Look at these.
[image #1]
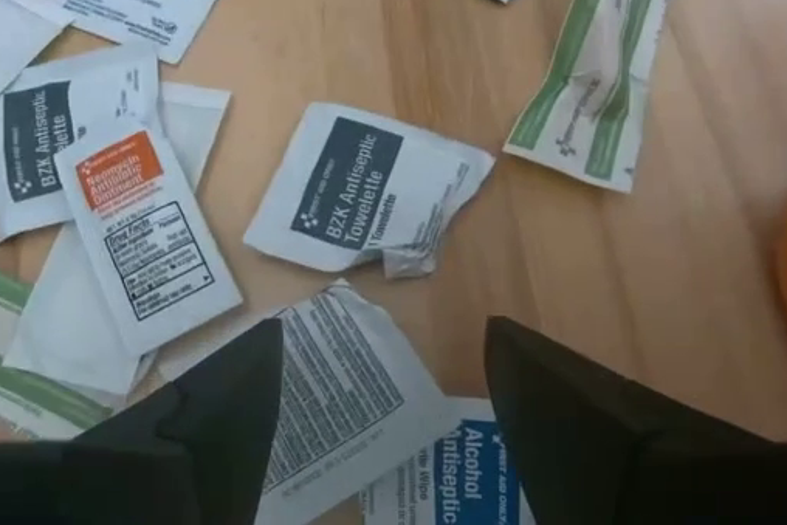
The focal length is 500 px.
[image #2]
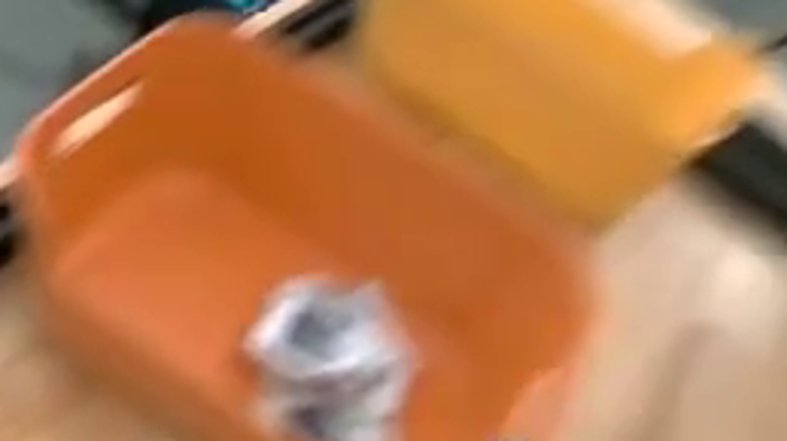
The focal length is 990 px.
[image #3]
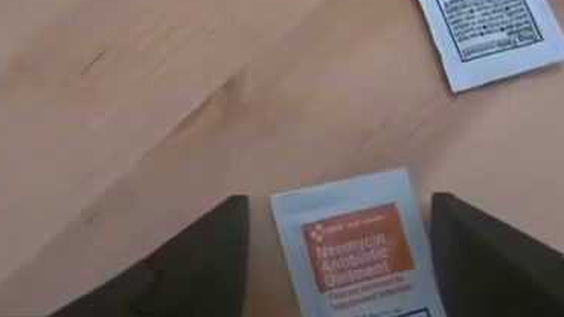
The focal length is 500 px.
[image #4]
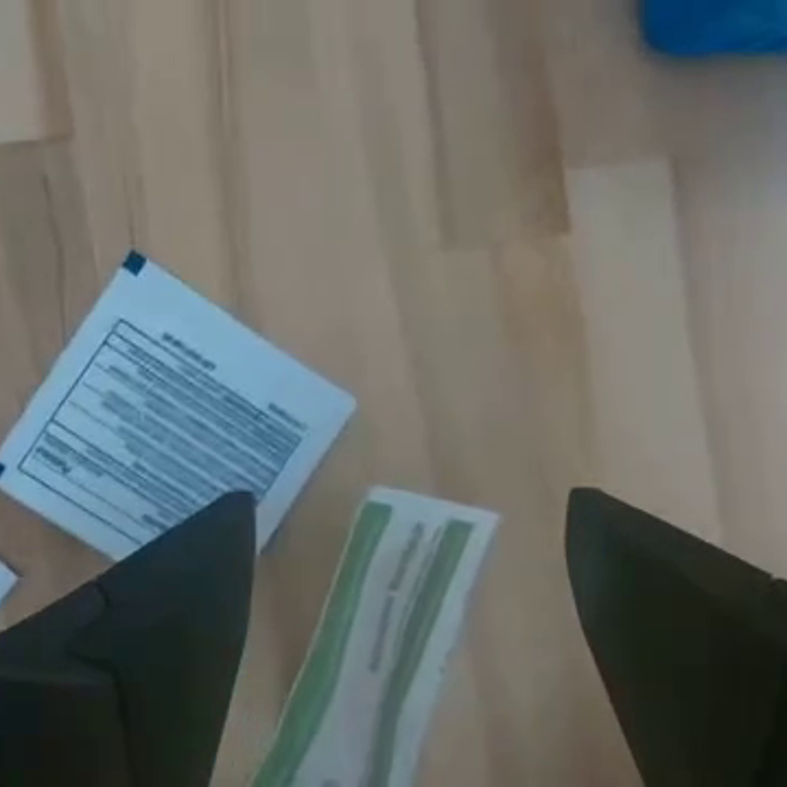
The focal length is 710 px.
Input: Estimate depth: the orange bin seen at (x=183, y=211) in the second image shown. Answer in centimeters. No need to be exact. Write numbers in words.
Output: Forty-three centimetres
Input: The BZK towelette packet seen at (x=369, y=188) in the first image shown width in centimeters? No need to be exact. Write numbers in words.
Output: Five centimetres
